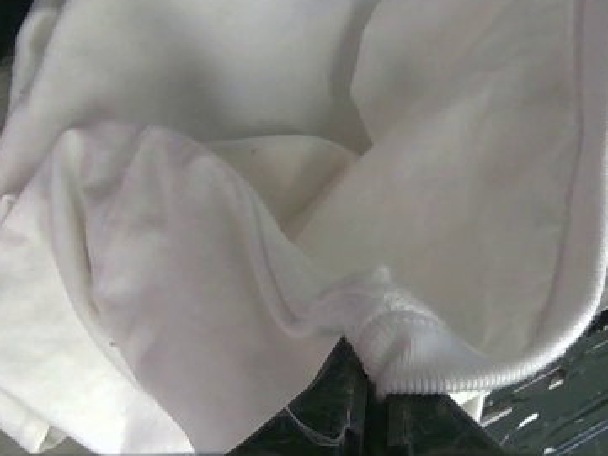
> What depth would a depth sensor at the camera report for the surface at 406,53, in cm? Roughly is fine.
Approximately 24 cm
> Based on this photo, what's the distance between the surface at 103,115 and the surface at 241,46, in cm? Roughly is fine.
Approximately 6 cm
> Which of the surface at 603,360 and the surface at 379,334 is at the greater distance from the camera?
The surface at 603,360
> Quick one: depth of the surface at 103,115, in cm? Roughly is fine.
Approximately 27 cm
